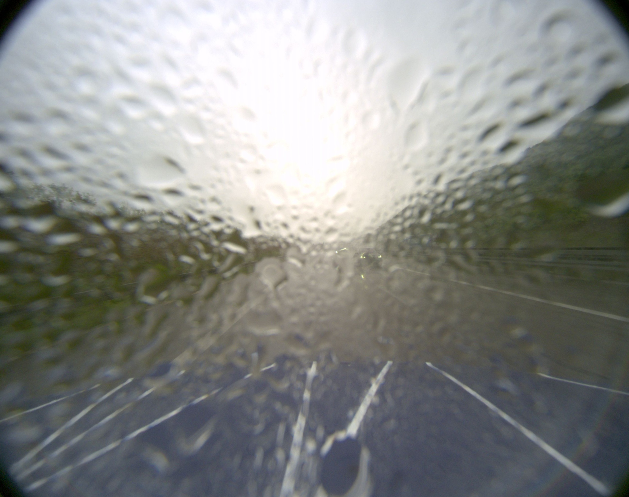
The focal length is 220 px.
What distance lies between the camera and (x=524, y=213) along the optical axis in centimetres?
4375

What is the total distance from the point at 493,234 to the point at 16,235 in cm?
6201

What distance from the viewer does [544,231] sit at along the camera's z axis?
117ft

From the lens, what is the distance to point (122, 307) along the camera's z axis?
7908 mm

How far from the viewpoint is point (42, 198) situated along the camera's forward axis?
1231 cm

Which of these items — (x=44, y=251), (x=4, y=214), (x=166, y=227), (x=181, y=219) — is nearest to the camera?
(x=44, y=251)

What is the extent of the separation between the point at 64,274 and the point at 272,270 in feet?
36.1

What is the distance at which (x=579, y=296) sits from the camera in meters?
8.99

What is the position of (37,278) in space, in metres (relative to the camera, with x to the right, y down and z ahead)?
(-9.52, 0.93, 7.56)

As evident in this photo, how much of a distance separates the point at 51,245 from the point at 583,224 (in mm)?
54647

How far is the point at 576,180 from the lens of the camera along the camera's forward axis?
156 feet

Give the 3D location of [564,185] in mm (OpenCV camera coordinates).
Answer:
(56785, -14962, 50454)

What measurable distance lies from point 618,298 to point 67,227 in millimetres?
24615

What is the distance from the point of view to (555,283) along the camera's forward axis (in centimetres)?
988

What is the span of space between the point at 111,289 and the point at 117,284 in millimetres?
565

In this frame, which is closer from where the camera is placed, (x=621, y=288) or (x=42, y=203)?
(x=621, y=288)

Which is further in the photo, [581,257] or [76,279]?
[581,257]

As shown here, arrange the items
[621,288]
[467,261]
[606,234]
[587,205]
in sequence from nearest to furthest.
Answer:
[621,288] < [467,261] < [606,234] < [587,205]

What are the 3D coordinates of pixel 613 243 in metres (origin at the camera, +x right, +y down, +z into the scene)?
(33.44, -0.89, 24.85)

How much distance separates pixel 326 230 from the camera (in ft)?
9.84

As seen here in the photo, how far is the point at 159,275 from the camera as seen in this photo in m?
12.3

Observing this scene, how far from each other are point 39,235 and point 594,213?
57.9 meters

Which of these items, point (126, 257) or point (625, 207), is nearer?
point (126, 257)
